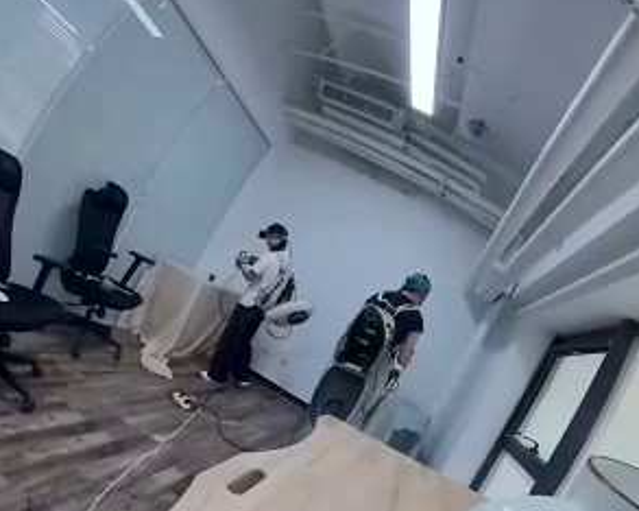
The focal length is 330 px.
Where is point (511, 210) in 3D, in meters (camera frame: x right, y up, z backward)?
(0.976, 0.296, -1.619)

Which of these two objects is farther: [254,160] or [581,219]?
[254,160]

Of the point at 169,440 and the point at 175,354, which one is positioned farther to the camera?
the point at 175,354

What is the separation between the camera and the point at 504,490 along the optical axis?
144.7 cm

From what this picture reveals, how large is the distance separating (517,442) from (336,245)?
268.7cm

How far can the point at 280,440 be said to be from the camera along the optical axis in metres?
2.405

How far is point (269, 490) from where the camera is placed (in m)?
0.535

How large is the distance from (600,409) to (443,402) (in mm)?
1742

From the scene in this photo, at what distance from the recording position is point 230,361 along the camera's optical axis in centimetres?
310.6

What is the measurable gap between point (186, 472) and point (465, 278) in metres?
2.961

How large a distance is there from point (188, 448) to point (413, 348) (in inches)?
61.23

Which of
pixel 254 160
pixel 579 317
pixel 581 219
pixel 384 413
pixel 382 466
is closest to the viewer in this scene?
pixel 382 466

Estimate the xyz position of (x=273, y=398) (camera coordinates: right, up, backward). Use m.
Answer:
(-0.535, -1.416, -3.322)

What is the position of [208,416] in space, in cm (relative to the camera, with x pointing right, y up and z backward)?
(-87.4, -109.0, -232.2)

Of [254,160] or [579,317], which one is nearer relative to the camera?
[579,317]

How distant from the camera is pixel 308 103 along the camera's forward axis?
13.278 ft

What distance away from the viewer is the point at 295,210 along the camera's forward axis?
3980 mm

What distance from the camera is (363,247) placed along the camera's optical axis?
365.8cm

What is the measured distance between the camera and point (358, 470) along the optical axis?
0.770m

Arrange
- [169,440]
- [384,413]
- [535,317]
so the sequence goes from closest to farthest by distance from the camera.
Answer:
[169,440]
[535,317]
[384,413]

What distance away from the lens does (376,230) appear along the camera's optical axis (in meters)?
3.683

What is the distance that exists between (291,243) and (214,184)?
0.992m

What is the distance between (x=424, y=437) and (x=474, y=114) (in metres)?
3.008
